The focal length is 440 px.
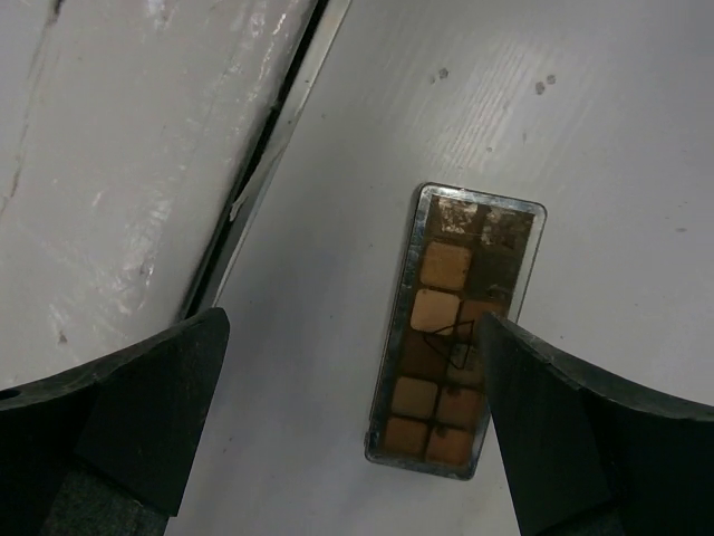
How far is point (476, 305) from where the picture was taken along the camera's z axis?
7.43 inches

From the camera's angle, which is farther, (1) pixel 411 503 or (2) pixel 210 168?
(1) pixel 411 503

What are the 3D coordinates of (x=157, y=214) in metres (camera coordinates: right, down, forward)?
(-0.091, -0.022, 0.190)

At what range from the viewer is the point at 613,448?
6.7 centimetres

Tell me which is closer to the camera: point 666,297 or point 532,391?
point 532,391

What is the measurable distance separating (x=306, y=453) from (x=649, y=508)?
17.8cm

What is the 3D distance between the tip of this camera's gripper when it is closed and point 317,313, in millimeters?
53

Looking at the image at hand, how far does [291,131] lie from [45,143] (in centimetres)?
10.7

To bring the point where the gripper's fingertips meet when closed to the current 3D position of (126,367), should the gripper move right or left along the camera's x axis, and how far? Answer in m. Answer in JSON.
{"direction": "left", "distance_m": 0.045}

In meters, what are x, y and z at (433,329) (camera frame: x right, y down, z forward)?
(0.029, 0.028, 0.192)

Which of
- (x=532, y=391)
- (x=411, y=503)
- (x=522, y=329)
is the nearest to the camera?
(x=532, y=391)

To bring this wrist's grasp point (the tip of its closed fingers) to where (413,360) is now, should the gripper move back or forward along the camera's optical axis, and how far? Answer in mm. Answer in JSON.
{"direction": "forward", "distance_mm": 47}

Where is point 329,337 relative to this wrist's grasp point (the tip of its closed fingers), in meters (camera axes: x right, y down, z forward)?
(-0.011, 0.014, 0.053)

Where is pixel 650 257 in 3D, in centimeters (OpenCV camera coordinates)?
(12.1, -0.3, 18.4)

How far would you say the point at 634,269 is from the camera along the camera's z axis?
0.186 meters

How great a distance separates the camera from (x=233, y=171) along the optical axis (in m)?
0.186

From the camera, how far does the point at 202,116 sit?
0.180 meters

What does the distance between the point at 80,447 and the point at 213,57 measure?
0.498ft

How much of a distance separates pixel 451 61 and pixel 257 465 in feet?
0.679

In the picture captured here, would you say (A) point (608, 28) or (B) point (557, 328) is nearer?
(A) point (608, 28)

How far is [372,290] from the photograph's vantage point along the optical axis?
0.196m

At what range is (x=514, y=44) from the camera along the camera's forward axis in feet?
0.561

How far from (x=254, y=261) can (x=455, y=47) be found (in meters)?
0.123

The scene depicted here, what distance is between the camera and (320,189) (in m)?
0.188

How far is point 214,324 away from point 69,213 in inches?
4.16

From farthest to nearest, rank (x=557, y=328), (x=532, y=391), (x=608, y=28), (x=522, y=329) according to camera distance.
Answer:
(x=557, y=328) > (x=608, y=28) > (x=522, y=329) > (x=532, y=391)

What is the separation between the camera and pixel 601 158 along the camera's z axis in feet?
0.582
